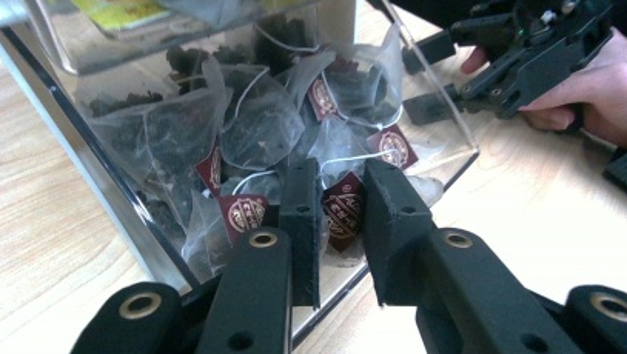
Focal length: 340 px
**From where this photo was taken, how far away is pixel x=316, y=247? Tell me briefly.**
Close to 0.080 meters.

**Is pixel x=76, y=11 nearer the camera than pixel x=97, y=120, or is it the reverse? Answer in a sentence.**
Pixel x=76, y=11 sits closer.

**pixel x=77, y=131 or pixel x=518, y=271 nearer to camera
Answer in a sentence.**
Pixel x=77, y=131 is closer.

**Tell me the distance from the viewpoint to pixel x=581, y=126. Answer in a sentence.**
I'd say 0.279 meters.

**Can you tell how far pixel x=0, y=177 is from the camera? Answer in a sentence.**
That's 0.193 meters.

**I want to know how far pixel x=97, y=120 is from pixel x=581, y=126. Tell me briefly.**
About 0.341 meters apart.

